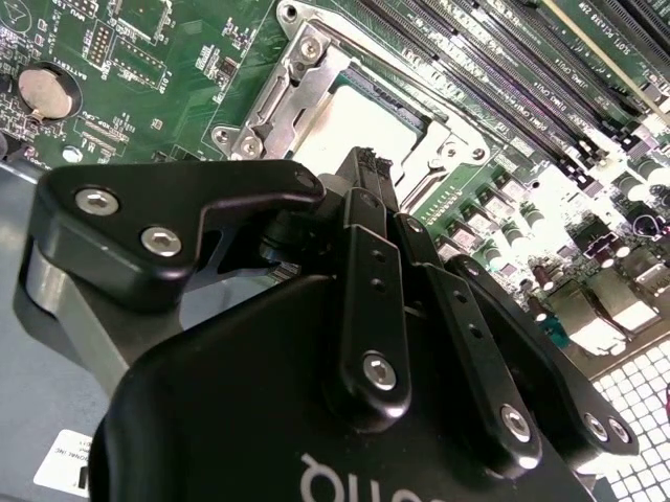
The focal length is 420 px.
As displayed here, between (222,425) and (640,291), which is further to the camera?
(640,291)

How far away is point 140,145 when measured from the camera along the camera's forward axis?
0.18 metres

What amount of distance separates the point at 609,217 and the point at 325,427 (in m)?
0.19

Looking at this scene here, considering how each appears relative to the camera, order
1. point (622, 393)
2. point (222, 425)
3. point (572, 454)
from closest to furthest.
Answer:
point (222, 425) < point (572, 454) < point (622, 393)

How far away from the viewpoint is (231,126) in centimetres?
17.6

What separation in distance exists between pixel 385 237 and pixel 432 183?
0.255 feet

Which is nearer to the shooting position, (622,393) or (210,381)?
(210,381)

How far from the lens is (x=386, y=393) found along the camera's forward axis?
66mm

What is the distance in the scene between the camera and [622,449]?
0.09 metres

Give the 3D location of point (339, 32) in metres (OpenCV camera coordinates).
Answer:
(0.003, -0.080, 0.151)

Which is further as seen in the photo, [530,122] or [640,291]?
[640,291]

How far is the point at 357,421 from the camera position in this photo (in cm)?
6.5

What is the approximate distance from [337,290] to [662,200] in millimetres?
185

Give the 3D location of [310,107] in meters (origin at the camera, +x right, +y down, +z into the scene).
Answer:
(-0.009, -0.056, 0.164)

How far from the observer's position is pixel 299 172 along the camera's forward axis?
0.12 meters

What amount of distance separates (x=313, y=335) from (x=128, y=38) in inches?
5.74

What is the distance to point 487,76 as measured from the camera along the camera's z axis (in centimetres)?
16.0

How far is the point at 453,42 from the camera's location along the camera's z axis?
153 millimetres

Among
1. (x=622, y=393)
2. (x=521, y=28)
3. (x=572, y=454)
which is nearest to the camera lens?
(x=572, y=454)

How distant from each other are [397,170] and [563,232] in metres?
0.09

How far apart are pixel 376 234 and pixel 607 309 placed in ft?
0.50

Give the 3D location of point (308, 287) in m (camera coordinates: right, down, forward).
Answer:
(-0.005, 0.008, 0.090)

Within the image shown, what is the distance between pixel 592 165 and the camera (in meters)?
0.17
